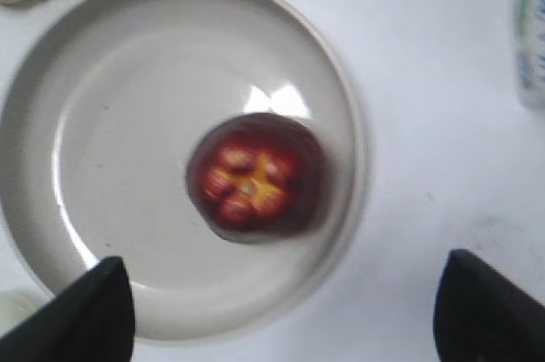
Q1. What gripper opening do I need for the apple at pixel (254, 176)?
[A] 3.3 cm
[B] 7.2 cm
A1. B

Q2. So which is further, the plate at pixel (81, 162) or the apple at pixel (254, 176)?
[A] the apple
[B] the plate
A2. B

